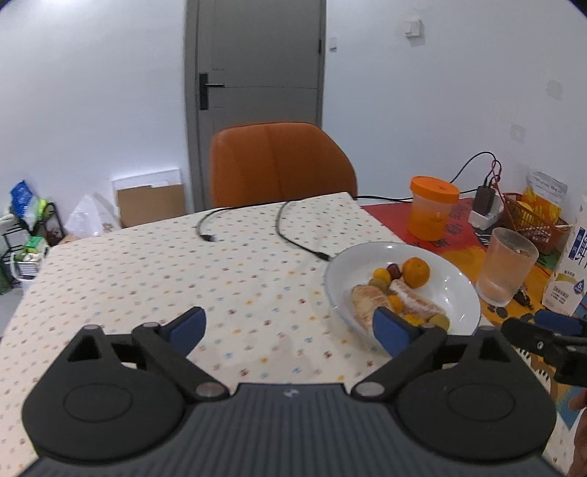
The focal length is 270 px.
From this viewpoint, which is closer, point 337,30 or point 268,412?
point 268,412

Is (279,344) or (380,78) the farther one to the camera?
(380,78)

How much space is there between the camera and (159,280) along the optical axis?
0.363 metres

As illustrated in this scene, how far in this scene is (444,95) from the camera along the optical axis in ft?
2.576

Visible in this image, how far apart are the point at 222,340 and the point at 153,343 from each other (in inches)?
8.63

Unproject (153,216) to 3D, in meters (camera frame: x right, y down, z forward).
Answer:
(-0.861, -0.179, 1.555)

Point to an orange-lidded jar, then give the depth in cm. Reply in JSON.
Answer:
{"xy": [433, 207], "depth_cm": 45.3}

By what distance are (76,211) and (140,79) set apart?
0.861 m

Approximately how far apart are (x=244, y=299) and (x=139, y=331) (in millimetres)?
256

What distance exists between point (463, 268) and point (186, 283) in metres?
0.455

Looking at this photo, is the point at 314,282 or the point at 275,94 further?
the point at 275,94

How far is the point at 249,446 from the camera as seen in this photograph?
1.62 inches

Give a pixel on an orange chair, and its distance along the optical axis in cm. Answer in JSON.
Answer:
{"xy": [281, 163], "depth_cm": 75.4}

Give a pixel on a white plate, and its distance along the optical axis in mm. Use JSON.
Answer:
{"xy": [451, 290], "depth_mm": 328}

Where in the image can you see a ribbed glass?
(508,266)

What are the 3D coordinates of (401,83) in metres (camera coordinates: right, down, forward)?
(0.485, -0.707, 0.971)

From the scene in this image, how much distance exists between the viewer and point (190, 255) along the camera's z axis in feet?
1.370

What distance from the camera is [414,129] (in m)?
0.990

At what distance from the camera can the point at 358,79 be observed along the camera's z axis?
1.241 m

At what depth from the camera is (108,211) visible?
55.41 inches

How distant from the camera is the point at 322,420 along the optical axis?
1.93 inches
